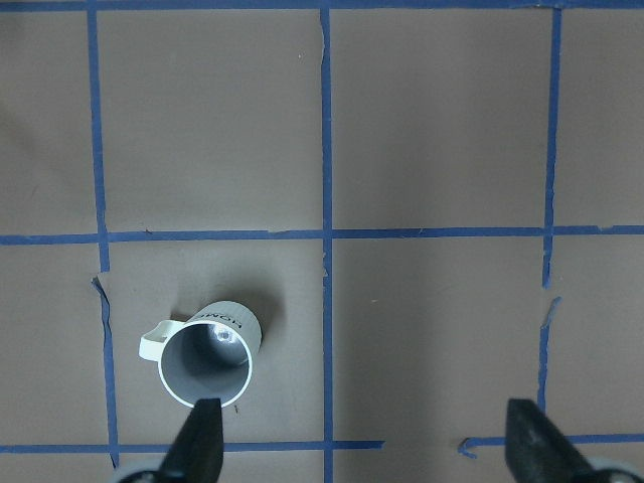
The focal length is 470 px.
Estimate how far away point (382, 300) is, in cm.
51.0
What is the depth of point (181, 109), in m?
0.49
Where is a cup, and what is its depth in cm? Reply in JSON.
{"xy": [202, 354], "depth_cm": 50.8}
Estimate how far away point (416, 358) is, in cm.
51.6
